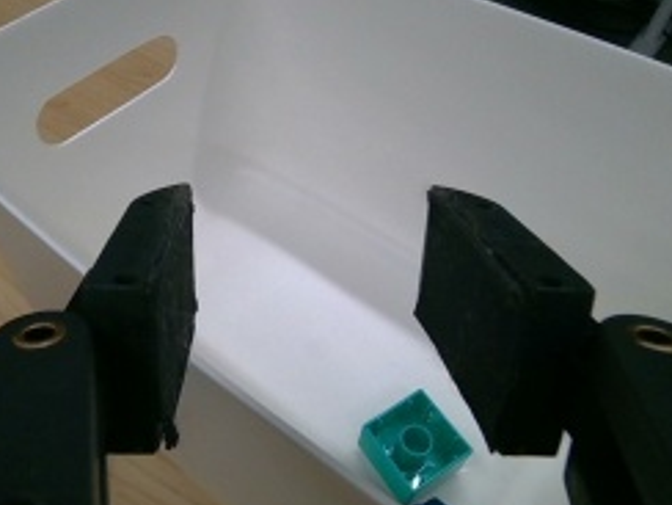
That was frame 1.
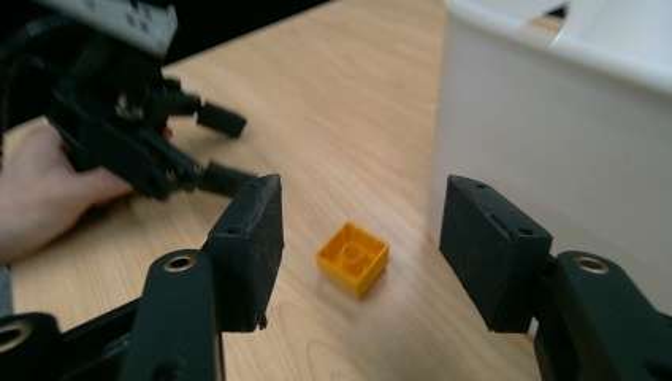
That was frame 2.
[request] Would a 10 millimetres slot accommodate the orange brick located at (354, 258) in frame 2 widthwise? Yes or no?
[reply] No.
